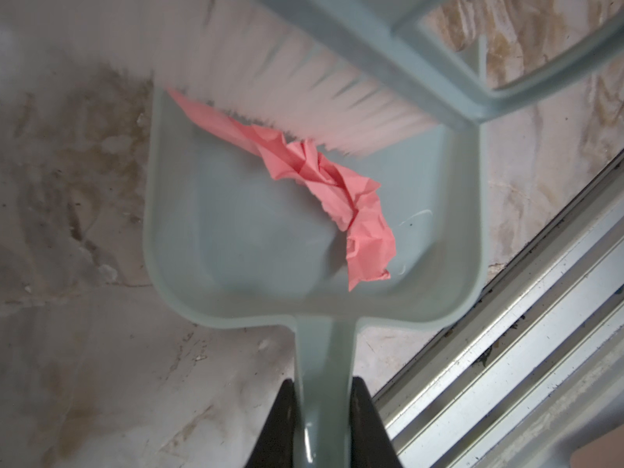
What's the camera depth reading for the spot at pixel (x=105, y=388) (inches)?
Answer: 5.1 inches
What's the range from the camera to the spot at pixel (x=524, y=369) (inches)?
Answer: 5.6 inches
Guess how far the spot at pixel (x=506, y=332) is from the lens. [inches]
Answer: 5.5 inches
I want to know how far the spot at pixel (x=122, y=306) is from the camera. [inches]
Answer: 4.9 inches
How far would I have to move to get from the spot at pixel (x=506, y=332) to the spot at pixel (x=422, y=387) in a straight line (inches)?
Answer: 2.1 inches
